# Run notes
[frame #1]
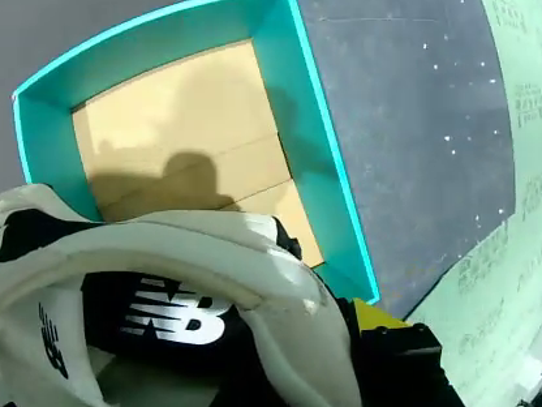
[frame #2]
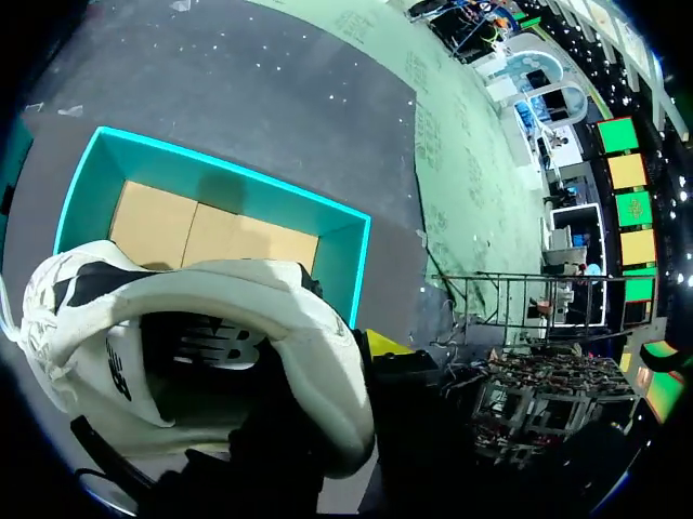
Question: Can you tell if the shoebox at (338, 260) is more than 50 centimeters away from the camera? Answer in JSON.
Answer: {"estimate": false}

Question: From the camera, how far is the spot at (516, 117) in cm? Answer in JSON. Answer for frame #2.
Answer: {"estimate_cm": 345.6}

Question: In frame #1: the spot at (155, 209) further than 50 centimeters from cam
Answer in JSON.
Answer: {"estimate": false}

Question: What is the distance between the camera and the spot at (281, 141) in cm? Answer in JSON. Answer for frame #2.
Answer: {"estimate_cm": 115.5}

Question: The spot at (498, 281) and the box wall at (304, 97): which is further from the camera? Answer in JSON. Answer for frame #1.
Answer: {"estimate": "spot at (498, 281)"}

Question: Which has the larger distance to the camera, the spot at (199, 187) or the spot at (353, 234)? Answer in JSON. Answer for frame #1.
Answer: {"estimate": "spot at (199, 187)"}

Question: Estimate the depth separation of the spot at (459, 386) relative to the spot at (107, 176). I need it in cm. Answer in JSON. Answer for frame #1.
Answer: {"estimate_cm": 166.1}

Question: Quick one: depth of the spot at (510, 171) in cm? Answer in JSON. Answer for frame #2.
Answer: {"estimate_cm": 340.1}

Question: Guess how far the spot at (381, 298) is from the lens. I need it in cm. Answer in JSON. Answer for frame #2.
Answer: {"estimate_cm": 46.9}

